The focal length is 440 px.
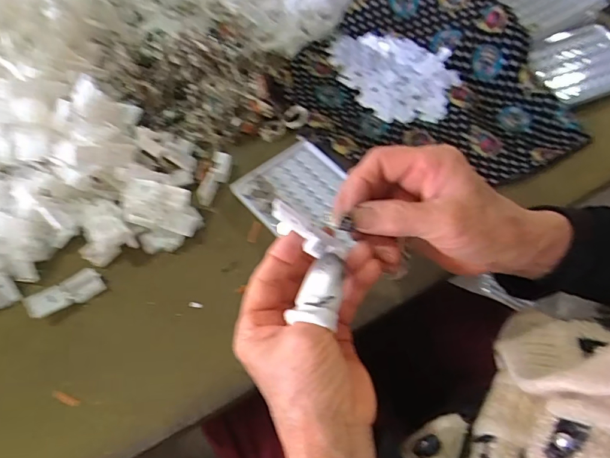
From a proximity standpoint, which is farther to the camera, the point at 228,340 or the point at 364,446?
the point at 228,340

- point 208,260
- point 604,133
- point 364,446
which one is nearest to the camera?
point 364,446

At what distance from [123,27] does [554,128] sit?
0.494m

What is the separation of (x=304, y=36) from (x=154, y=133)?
22.3 cm

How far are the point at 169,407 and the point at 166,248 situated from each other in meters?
0.136

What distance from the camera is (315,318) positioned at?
0.241 meters

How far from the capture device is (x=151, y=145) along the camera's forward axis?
15.91 inches

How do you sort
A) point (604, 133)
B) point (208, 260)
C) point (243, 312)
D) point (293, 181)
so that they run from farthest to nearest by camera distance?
1. point (604, 133)
2. point (293, 181)
3. point (208, 260)
4. point (243, 312)

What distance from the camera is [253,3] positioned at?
0.551 m

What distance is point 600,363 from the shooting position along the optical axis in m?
0.216

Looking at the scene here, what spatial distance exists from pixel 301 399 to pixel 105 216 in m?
0.244

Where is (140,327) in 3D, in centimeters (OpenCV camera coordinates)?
(-13.4, 8.1, 34.5)

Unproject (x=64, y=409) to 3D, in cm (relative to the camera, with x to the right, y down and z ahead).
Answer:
(-17.8, 13.4, 30.8)

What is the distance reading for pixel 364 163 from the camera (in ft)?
0.927

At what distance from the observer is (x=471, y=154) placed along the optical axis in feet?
1.474

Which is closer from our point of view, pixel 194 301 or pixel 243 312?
pixel 243 312

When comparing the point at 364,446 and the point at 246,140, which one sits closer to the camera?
the point at 364,446

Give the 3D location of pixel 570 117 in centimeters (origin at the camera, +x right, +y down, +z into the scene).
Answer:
(27.6, -11.5, 47.2)

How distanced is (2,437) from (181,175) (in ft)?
0.831

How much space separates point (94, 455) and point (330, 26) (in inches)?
19.84

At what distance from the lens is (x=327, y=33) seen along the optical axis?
54.5 cm

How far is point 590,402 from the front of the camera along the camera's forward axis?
210mm

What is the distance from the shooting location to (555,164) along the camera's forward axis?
0.452m
